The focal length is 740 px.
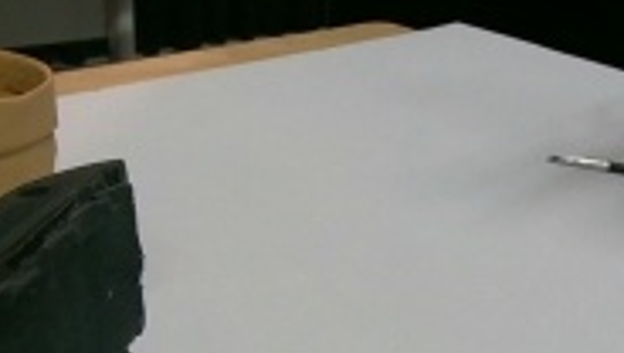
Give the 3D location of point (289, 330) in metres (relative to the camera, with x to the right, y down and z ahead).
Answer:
(-0.007, 0.058, 0.281)

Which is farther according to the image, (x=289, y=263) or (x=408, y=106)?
(x=408, y=106)

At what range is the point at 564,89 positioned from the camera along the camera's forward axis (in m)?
0.57

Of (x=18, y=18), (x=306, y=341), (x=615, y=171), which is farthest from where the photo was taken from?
(x=18, y=18)

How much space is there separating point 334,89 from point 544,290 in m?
0.26

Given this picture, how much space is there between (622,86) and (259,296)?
425 mm

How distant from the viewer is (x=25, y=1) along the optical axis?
177.1 cm

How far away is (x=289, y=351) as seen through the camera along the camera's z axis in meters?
0.27

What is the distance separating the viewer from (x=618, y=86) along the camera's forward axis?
23.26 inches

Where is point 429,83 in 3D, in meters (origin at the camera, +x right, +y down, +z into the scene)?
(0.092, -0.072, 0.563)

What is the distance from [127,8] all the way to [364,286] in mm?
1667

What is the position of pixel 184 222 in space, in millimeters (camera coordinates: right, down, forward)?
(-56, 21, 351)

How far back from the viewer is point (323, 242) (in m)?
0.34

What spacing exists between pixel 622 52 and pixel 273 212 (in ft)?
3.24

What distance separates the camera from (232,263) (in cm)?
32.2

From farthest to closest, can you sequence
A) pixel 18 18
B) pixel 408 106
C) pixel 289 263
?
1. pixel 18 18
2. pixel 408 106
3. pixel 289 263

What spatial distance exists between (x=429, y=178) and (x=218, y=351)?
181 mm

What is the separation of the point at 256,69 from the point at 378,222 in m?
0.24

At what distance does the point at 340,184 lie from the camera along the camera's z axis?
397 millimetres

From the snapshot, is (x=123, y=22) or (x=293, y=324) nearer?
(x=293, y=324)

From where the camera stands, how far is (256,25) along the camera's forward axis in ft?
9.05

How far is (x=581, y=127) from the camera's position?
498 mm
